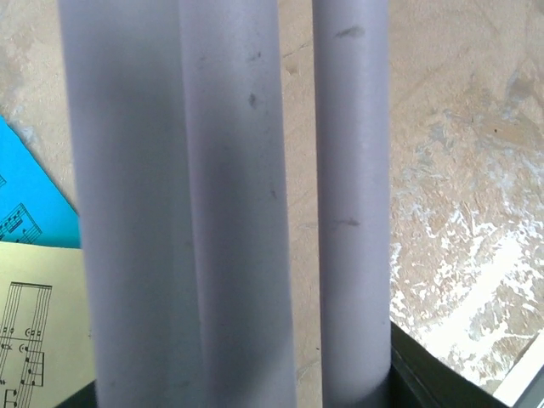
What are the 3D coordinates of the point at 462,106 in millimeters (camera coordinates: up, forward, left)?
(51, 171, -99)

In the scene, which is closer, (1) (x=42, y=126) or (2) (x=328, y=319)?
(2) (x=328, y=319)

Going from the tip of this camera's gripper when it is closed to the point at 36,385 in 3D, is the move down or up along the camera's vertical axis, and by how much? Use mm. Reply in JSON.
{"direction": "down", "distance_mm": 55}

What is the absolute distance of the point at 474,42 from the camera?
17.8 centimetres

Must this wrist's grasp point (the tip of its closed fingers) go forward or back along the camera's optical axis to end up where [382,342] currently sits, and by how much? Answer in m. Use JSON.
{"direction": "back", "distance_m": 0.029}

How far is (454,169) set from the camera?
16.5 cm

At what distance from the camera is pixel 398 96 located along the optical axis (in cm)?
17.6

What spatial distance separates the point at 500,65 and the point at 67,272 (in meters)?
0.250

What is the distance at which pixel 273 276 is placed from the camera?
0.060 m

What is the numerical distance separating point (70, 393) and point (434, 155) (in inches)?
8.49

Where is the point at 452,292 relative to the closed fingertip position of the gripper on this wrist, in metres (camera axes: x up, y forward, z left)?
(-0.007, 0.058, -0.082)

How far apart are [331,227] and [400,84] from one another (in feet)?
0.472

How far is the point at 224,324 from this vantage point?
0.058m

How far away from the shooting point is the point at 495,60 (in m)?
0.175

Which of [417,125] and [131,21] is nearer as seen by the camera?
[131,21]

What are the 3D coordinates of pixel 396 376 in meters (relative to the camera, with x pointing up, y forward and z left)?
(-0.034, 0.065, -0.024)

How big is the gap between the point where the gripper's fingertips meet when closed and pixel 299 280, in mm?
67

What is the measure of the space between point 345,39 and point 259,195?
34 mm

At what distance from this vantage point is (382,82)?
0.064 m

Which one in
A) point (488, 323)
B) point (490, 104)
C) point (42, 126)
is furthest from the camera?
point (42, 126)

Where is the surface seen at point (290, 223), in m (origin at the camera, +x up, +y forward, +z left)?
(-0.009, 0.167, -0.009)

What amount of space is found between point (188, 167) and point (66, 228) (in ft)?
0.507

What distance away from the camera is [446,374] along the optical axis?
6.0 cm

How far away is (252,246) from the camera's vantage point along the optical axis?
58 millimetres

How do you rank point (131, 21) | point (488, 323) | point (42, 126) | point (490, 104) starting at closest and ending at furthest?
1. point (131, 21)
2. point (488, 323)
3. point (490, 104)
4. point (42, 126)

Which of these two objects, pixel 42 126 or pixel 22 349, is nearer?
pixel 22 349

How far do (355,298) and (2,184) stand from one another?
212mm
